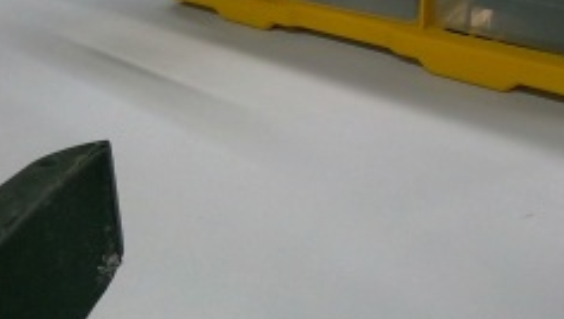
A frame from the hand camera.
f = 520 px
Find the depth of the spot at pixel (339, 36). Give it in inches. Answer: 14.8 in.
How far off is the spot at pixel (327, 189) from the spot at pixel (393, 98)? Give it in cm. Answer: 8.6 cm.
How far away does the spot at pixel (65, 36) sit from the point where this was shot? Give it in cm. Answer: 44.6 cm.
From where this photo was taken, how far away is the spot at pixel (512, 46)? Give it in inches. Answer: 11.1 in.
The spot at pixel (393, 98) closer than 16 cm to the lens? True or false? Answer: False.
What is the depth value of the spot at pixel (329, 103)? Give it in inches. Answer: 12.1 in.
